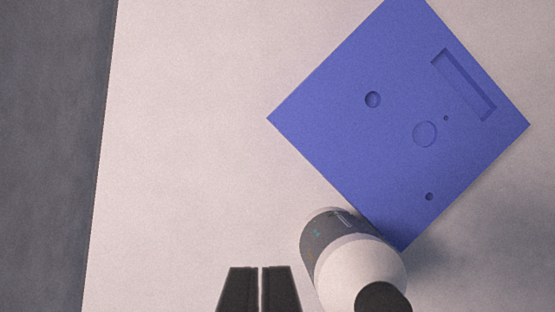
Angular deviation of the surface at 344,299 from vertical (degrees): 33°
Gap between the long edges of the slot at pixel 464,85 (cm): 2 cm
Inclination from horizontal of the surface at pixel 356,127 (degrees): 0°
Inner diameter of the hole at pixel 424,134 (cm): 2 cm
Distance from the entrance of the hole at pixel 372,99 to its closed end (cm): 1 cm
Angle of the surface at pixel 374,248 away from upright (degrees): 33°
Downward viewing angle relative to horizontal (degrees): 82°
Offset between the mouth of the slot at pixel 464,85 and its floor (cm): 1 cm
